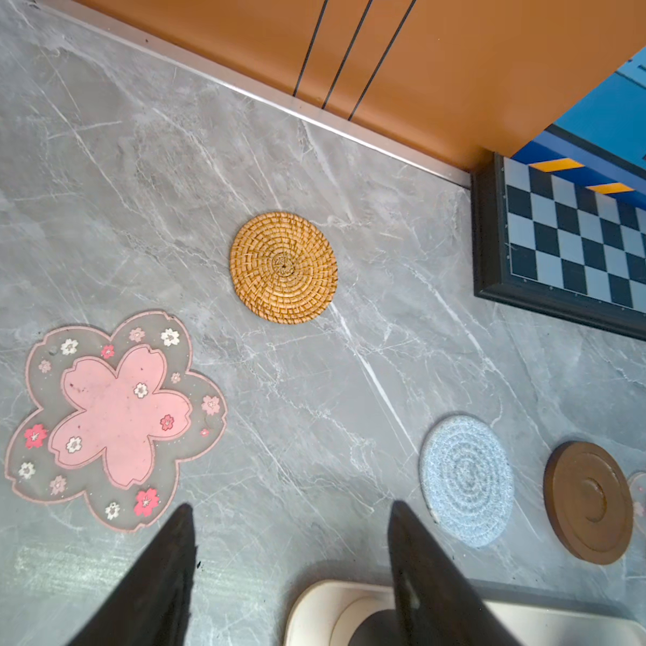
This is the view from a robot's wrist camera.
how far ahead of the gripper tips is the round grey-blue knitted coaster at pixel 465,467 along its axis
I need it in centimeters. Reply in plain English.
The approach-axis offset between the TCP and the round grey-blue knitted coaster at pixel 465,467 is 18.7cm.
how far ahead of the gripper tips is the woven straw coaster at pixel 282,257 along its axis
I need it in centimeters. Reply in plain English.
The approach-axis offset between the TCP and the woven straw coaster at pixel 282,257 is 27.8cm.
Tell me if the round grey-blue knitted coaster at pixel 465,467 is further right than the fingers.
yes
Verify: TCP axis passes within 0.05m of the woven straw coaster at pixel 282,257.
yes
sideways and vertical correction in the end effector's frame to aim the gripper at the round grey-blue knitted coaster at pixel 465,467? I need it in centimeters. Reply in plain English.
The sideways and vertical offset from the gripper's axis to the round grey-blue knitted coaster at pixel 465,467 is 16.9cm to the right and 19.0cm down.
